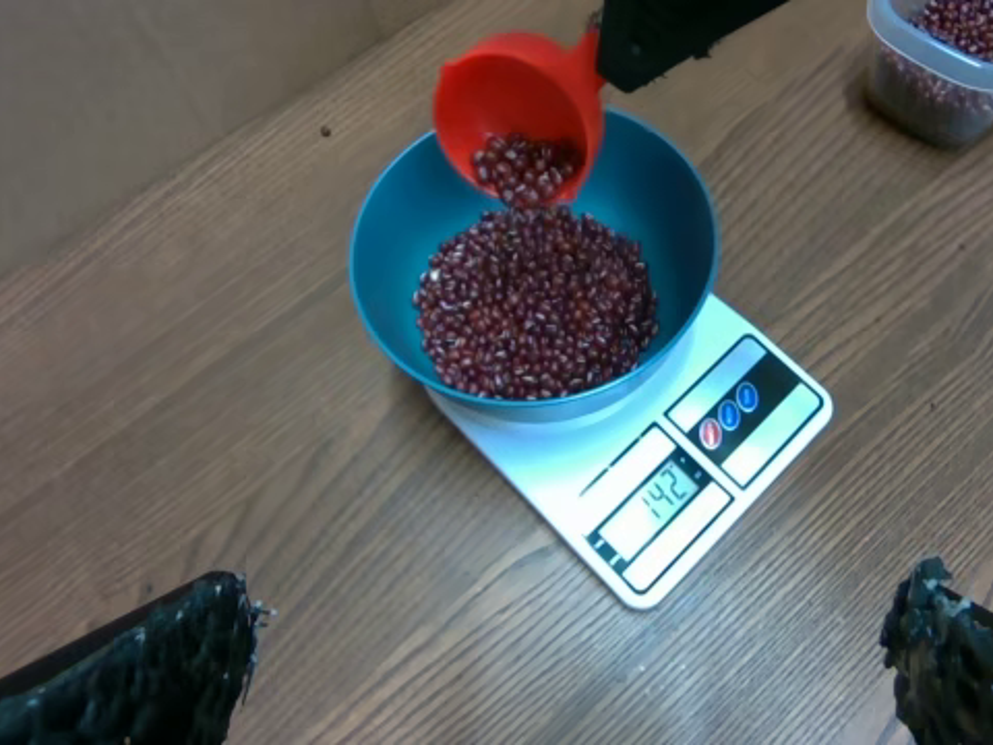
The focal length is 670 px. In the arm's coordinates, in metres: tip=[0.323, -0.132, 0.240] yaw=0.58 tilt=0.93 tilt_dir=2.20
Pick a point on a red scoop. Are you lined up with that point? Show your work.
Red scoop: at (520, 85)
Spot straight below the gripper: (611, 684)
Error right in the image ≈ -0.026 m
Error up in the image ≈ 0.188 m
Image right, in the arm's axes = (cos(yaw), sin(yaw)) = (cos(0.58), sin(0.58)) = (0.836, 0.548)
Image up, in the arm's axes = (-sin(yaw), cos(yaw)) = (-0.548, 0.836)
Move = error right × image right + error up × image up = -0.026 × (0.836, 0.548) + 0.188 × (-0.548, 0.836) = (-0.125, 0.143) m
Target = tip + move = (0.323, -0.132) + (-0.125, 0.143) = (0.198, 0.011) m
Length of the move = √((-0.125)² + 0.143²) = 0.190 m
Lined up (within 0.02 m)? 0.190 ≥ 0.02, so no
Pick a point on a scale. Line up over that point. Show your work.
Scale: at (640, 474)
Spot straight below the gripper: (611, 684)
Error right in the image ≈ 0.016 m
Error up in the image ≈ 0.094 m
Image right, in the arm's axes = (cos(yaw), sin(yaw)) = (cos(0.58), sin(0.58)) = (0.836, 0.548)
Image up, in the arm's axes = (-sin(yaw), cos(yaw)) = (-0.548, 0.836)
Move = error right × image right + error up × image up = 0.016 × (0.836, 0.548) + 0.094 × (-0.548, 0.836) = (-0.038, 0.087) m
Target = tip + move = (0.323, -0.132) + (-0.038, 0.087) = (0.285, -0.045) m
Length of the move = √((-0.038)² + 0.087²) = 0.095 m
Lined up before moving (within 0.02 m)? 0.095 ≥ 0.02, so no
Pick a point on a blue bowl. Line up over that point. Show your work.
Blue bowl: at (644, 195)
Spot straight below the gripper: (611, 684)
Error right in the image ≈ 0.022 m
Error up in the image ≈ 0.231 m
Image right, in the arm's axes = (cos(yaw), sin(yaw)) = (cos(0.58), sin(0.58)) = (0.836, 0.548)
Image up, in the arm's axes = (-sin(yaw), cos(yaw)) = (-0.548, 0.836)
Move = error right × image right + error up × image up = 0.022 × (0.836, 0.548) + 0.231 × (-0.548, 0.836) = (-0.108, 0.205) m
Target = tip + move = (0.323, -0.132) + (-0.108, 0.205) = (0.215, 0.073) m
Length of the move = √((-0.108)² + 0.205²) = 0.232 m
Lined up before moving (within 0.02 m)? 0.232 ≥ 0.02, so no
